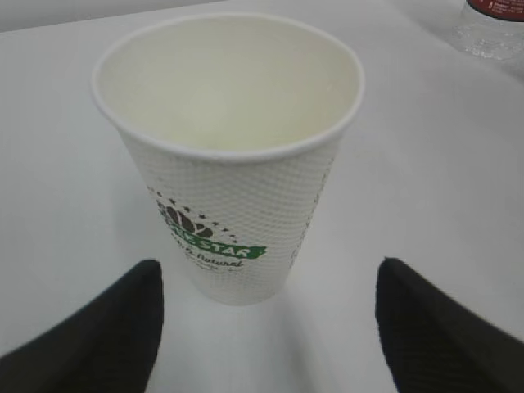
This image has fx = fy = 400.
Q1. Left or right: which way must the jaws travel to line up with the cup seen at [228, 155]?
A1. left

